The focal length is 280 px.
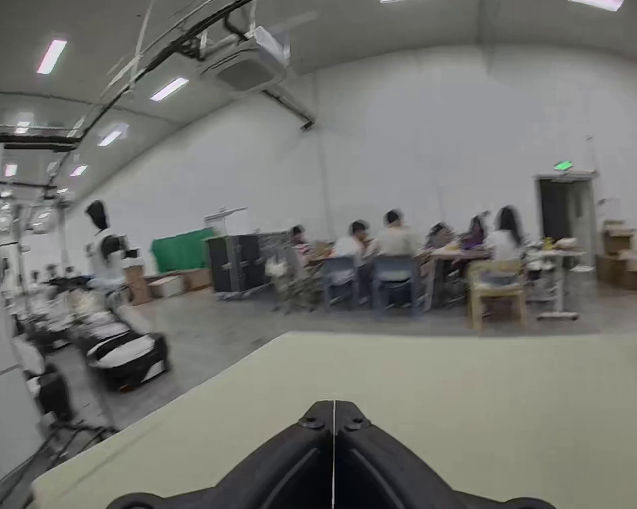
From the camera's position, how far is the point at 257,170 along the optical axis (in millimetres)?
7306

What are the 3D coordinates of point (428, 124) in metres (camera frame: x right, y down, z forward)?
(2.325, -2.869, 5.453)

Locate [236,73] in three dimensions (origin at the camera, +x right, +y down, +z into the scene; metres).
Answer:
(-1.079, -2.357, 3.119)

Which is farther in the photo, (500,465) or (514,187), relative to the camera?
(514,187)

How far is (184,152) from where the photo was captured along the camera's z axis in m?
8.345

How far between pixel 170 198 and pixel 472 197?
890.1cm

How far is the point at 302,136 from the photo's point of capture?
6.702 metres

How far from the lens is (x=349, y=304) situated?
14.167ft

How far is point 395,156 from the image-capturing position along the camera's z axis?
5.833 m

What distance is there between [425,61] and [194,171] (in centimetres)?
718.2

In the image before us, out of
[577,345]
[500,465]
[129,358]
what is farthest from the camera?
[129,358]

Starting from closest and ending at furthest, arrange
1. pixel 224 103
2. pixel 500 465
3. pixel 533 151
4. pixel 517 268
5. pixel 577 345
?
pixel 500 465, pixel 577 345, pixel 517 268, pixel 533 151, pixel 224 103

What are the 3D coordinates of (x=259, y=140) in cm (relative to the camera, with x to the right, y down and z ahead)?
(-161.7, -309.5, 721.5)

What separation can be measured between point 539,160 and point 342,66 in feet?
16.635

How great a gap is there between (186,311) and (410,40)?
7.473 metres

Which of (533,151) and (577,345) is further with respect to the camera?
(533,151)

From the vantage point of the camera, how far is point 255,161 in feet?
23.996

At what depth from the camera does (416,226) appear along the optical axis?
18.964 ft

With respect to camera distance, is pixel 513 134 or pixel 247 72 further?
pixel 513 134

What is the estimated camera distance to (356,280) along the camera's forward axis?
11.927 feet

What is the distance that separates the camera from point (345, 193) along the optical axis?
637.9 centimetres

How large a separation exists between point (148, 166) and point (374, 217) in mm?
8390

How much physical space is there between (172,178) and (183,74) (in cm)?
391.4
